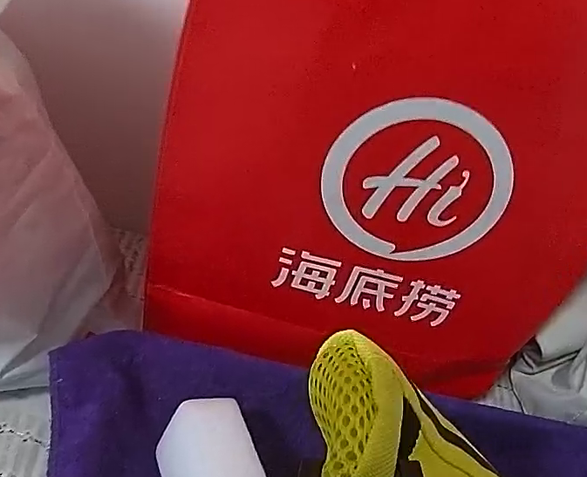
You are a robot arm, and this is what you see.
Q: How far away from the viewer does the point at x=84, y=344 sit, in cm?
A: 25.3 cm.
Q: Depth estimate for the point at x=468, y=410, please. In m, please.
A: 0.299 m.
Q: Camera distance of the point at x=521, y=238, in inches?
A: 9.7 in.
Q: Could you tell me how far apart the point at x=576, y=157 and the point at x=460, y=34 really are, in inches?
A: 3.2 in.
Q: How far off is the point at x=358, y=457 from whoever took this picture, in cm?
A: 10.0 cm.
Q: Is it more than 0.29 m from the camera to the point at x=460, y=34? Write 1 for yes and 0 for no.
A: 0
